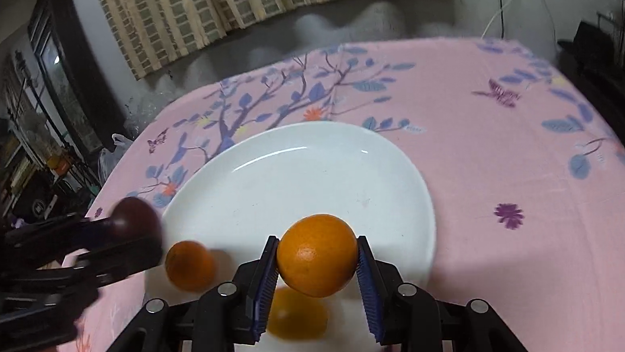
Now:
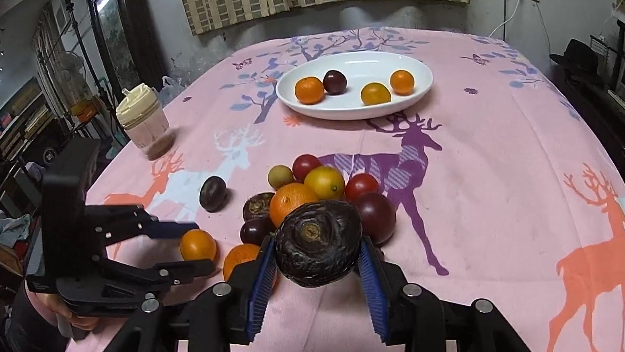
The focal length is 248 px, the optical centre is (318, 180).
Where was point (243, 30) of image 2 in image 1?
[187, 64]
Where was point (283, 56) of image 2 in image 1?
[196, 129]
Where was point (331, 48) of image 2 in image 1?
[260, 105]
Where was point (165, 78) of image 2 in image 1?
[114, 136]
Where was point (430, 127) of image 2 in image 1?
out of view
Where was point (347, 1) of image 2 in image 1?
[298, 8]
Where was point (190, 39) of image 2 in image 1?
[136, 84]
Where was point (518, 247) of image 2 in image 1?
out of view
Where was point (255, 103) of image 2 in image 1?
hidden
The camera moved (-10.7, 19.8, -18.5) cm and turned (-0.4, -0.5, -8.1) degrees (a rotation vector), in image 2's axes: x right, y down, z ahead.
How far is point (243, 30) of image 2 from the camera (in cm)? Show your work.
In image 1: (187, 64)
Lens distortion: too large to triangulate
Depth by eye ≈ 113.4 cm
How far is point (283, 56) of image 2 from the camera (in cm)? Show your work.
In image 1: (196, 129)
Lens distortion: too large to triangulate
Depth by eye ≈ 58.3 cm
